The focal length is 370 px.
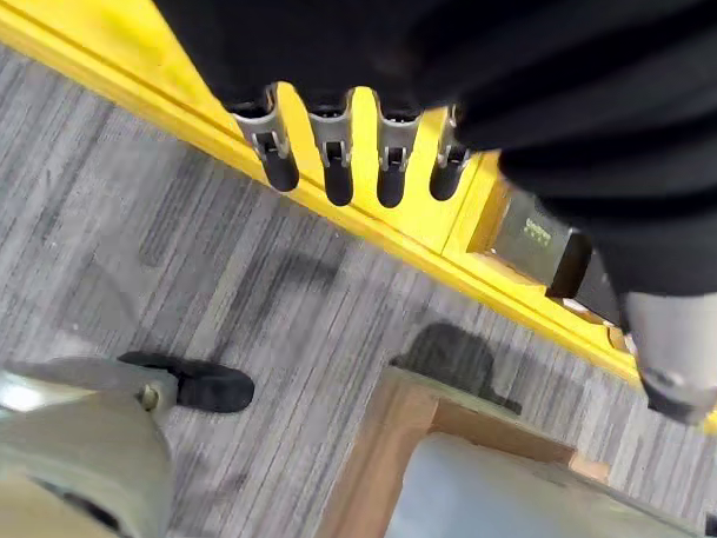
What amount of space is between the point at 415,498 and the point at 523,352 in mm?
429

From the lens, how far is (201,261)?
23.04 inches

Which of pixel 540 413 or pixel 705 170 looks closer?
pixel 705 170

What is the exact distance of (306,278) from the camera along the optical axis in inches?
24.96

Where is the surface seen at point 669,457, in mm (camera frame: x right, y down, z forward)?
(817, 495, 903)

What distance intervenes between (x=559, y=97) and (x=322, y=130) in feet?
0.343

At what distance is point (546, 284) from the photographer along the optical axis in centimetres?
50.1

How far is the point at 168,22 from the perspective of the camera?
76 mm

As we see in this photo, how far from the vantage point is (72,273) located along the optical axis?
54.5cm

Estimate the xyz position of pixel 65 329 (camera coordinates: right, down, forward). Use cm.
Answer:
(-41.9, 8.7, 53.7)

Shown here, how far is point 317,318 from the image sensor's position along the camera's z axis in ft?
2.079

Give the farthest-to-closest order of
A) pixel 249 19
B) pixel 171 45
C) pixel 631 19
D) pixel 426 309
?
pixel 426 309 → pixel 171 45 → pixel 249 19 → pixel 631 19

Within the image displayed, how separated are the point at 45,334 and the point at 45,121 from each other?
298 millimetres

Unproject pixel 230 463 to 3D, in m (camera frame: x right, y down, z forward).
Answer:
(-0.208, 0.315, 0.583)

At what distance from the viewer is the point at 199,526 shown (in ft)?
1.822

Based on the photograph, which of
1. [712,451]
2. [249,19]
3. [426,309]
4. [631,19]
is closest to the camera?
[631,19]

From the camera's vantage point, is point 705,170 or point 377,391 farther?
point 377,391

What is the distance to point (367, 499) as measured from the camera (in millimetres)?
572

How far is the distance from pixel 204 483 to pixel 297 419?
6.53 inches

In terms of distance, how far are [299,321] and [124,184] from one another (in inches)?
12.93

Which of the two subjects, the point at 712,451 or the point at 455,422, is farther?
the point at 712,451

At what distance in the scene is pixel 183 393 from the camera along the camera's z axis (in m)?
0.569

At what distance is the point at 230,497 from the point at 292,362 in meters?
0.229
